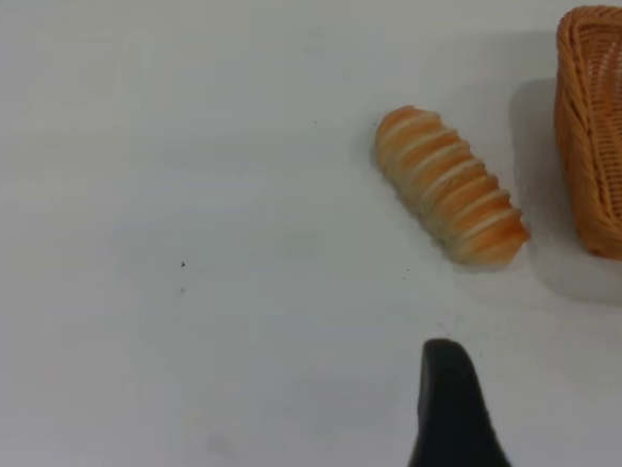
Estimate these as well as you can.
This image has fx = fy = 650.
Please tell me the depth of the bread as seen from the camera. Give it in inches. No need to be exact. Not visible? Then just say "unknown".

19 inches

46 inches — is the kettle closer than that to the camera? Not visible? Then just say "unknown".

unknown

